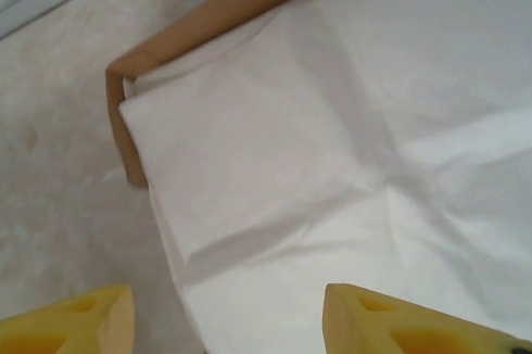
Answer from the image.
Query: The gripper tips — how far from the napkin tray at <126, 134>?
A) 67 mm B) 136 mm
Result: B
